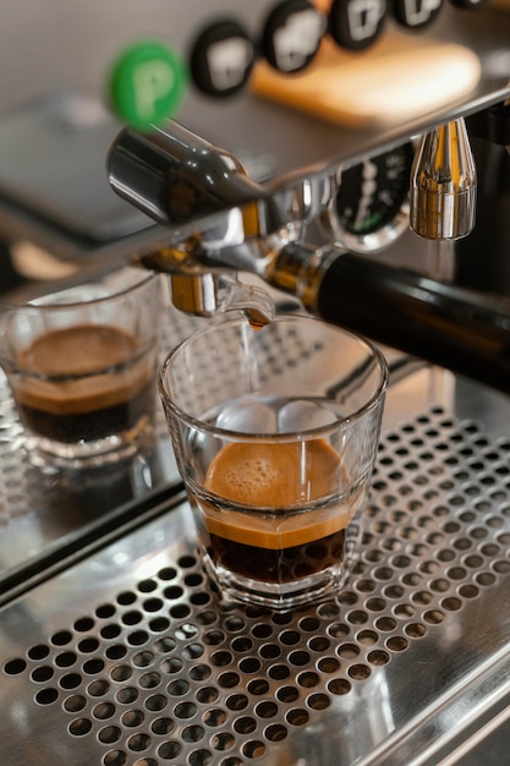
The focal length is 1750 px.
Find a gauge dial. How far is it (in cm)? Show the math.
Pixel: (373, 200)
Opposite edges: (350, 247), (407, 142)
Apparent span = sqrt((407 - 350)**2 + (247 - 142)**2) = 119 px
True span ~ 4.6 cm
Depth = focal length * true span / apparent span = 1750 * 4.6 / 119 = 67.6 cm
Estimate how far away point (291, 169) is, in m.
0.473
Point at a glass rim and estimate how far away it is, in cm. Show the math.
Pixel: (263, 435)
Opposite edges: (158, 388), (388, 381)
Apparent span = sqrt((388 - 158)**2 + (388 - 381)**2) = 230 px
True span ~ 7.8 cm
Depth = focal length * true span / apparent span = 1750 * 7.8 / 230 = 59.3 cm
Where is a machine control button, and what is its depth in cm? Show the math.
Pixel: (147, 83)
Opposite edges: (132, 126), (163, 43)
Apparent span = sqrt((163 - 132)**2 + (126 - 43)**2) = 89 px
True span ~ 2.2 cm
Depth = focal length * true span / apparent span = 1750 * 2.2 / 89 = 43.3 cm
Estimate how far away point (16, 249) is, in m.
0.438
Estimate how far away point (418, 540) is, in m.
0.630
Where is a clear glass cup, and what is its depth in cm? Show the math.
Pixel: (277, 452)
Opposite edges: (272, 322), (281, 608)
Apparent span = sqrt((281 - 272)**2 + (608 - 322)**2) = 286 px
True span ~ 9.9 cm
Depth = focal length * true span / apparent span = 1750 * 9.9 / 286 = 60.6 cm
